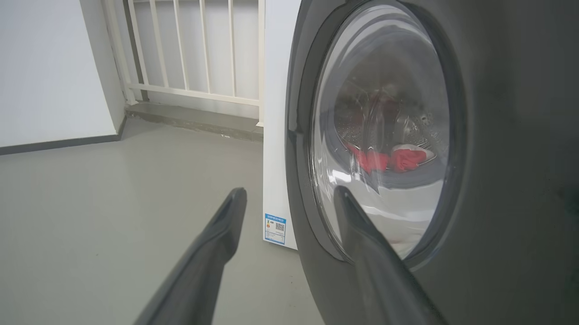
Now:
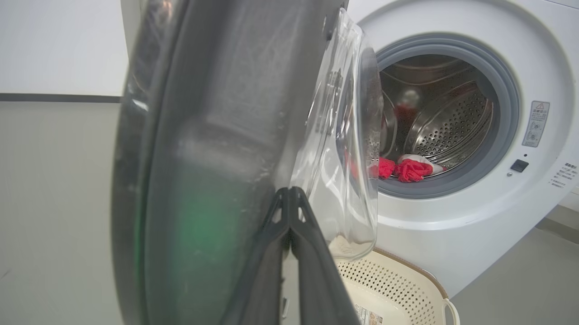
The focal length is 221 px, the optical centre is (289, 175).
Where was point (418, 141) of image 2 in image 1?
[406, 132]
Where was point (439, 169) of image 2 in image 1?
[431, 153]
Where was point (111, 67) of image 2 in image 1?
[87, 105]
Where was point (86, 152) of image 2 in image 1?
[69, 194]
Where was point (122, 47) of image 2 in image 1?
[96, 84]
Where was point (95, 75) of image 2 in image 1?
[71, 115]
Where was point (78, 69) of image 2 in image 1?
[54, 111]
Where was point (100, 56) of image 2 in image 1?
[74, 96]
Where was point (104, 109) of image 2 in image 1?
[85, 149]
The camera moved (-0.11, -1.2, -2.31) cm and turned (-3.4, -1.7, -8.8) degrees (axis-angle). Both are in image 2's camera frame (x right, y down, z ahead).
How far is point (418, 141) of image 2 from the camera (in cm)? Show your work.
Match in image 1: (406, 132)
Lens distortion: small
With the camera's turn undone = (406, 132) rotated by (3.4, 1.7, 8.8) degrees = (422, 137)
Shift in x = 422 - 418 = 4 px, too small to triangulate
Estimated depth ≈ 80.7 cm
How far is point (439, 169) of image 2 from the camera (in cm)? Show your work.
Match in image 1: (431, 153)
Lens distortion: small
With the camera's turn undone = (431, 153) rotated by (3.4, 1.7, 8.8) degrees = (444, 162)
Shift in y = 162 - 169 = -7 px, too small to triangulate
Estimated depth ≈ 53.5 cm
